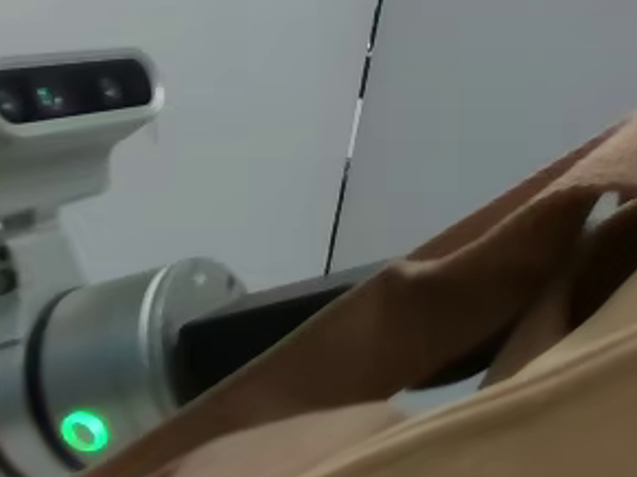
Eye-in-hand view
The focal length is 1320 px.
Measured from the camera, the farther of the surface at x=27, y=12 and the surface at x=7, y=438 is the surface at x=27, y=12.
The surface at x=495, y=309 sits 0.25 metres from the camera.
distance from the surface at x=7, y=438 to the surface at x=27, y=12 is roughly 0.58 metres
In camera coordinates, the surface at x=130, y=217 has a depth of 0.92 metres.
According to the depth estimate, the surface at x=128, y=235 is 0.92 metres from the camera.
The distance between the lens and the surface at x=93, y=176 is 0.37 metres.
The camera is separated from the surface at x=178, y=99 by 0.93 metres.
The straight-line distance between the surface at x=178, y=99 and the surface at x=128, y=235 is 0.10 metres.
